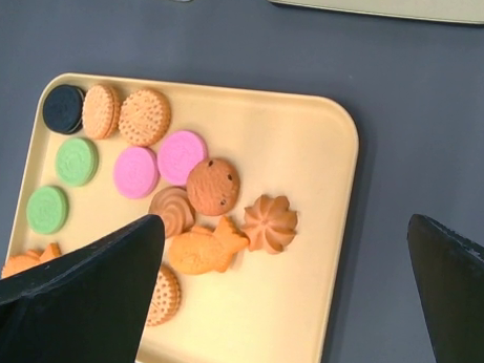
### On screen, must the orange fish-shaped cookie at pixel (201, 251) move down or up to reach the brown round cookie at pixel (214, 183)?
Up.

### Should the robot shift its gripper right or left to make more space between the gripper and the brown round cookie at pixel (214, 183)?
Right.

### Gripper fingertips to the tan cookie at pixel (146, 111), straight line: more than 100 mm?
Yes.

### In this wrist camera shot, should the orange fish-shaped cookie at pixel (201, 251) be moved to the right or to the left to line up with the gripper?
Right.

